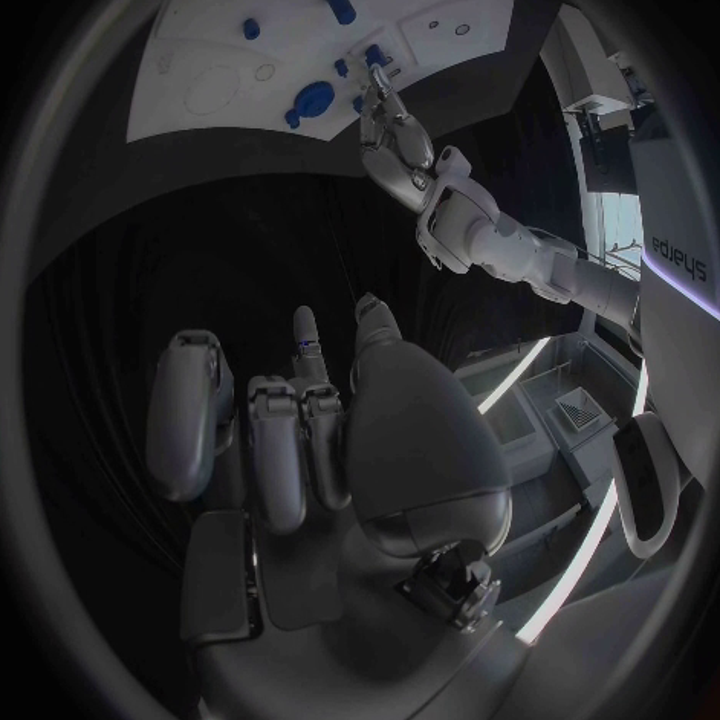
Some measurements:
| pixel (207, 178) distance to camera | 245 millimetres |
| distance from camera to pixel (509, 415) | 2092 millimetres |
| farthest of pixel (217, 170) and pixel (347, 127) | Pixel (347, 127) |
| pixel (324, 135) camera range | 317 millimetres |
| pixel (505, 360) z distance from camera | 2661 millimetres |
